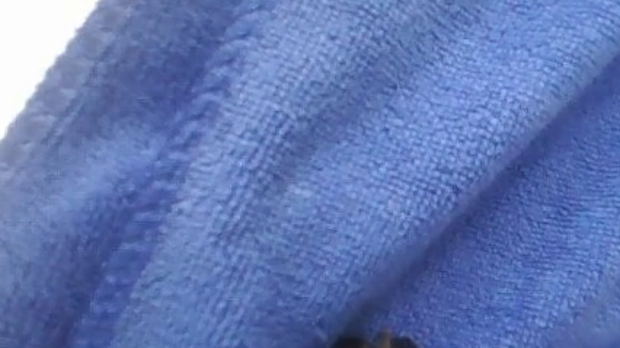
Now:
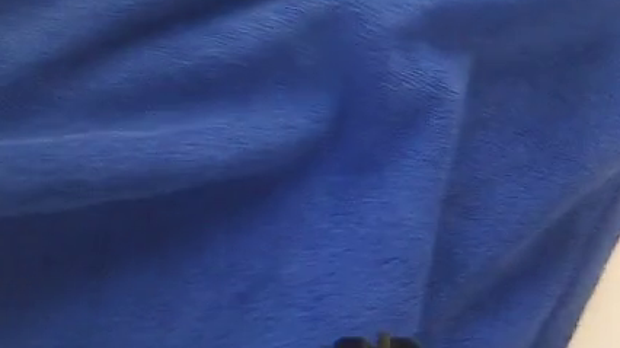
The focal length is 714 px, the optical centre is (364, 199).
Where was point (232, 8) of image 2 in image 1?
out of view
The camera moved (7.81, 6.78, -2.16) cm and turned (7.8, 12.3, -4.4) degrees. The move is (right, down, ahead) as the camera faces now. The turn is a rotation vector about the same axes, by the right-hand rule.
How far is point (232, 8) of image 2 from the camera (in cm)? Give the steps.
Match in image 1: out of view, so can't triangulate
Estimated depth ≈ 18.0 cm
